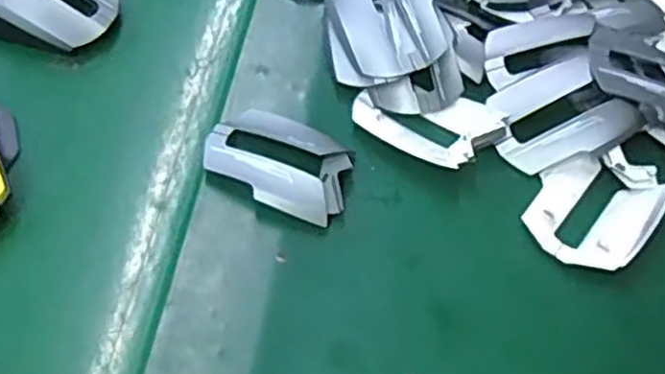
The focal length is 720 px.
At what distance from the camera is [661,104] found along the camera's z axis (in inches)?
16.24

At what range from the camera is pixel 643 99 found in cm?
40.9

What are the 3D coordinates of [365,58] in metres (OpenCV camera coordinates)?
(0.018, -0.073, 0.414)

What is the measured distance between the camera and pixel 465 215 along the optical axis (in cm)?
39.1

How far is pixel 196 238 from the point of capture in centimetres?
36.9

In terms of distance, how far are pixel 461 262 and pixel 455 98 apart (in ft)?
0.346

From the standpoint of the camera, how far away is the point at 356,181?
1.291 feet

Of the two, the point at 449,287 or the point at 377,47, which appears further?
the point at 377,47

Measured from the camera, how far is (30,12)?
41.8 centimetres

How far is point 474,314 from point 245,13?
23.4 centimetres

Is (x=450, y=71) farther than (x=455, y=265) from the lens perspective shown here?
Yes

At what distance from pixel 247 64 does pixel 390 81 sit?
3.53 inches

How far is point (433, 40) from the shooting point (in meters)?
0.415

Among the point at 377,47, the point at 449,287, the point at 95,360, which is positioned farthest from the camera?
the point at 377,47

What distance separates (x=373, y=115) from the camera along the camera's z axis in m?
0.414

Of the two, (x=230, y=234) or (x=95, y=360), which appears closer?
(x=95, y=360)

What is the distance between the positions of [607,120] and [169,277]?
251mm

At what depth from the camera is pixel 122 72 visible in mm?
439

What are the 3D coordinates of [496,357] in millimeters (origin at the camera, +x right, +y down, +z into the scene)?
(78, 81, 351)

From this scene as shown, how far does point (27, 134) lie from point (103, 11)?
93 millimetres

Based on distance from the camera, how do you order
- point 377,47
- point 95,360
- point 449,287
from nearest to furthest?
point 95,360 < point 449,287 < point 377,47

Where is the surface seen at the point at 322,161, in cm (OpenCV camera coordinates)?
(-0.5, -1.4, 38.6)

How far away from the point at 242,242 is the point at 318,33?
0.506ft
